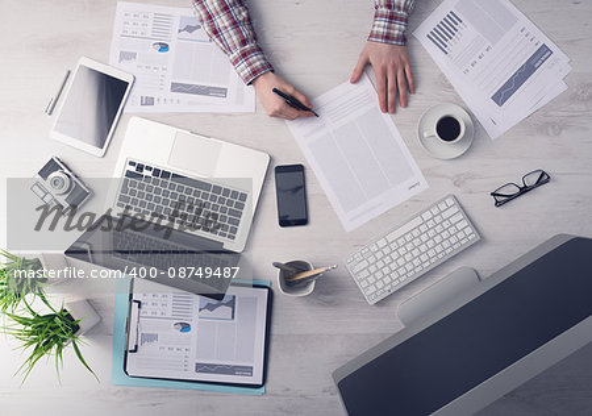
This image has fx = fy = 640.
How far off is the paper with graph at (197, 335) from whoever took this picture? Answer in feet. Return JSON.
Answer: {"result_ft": 4.6}
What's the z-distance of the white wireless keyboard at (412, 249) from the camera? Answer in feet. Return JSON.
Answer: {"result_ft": 4.6}
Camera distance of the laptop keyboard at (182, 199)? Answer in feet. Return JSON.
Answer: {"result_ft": 4.7}
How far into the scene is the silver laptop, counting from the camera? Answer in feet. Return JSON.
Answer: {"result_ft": 4.7}
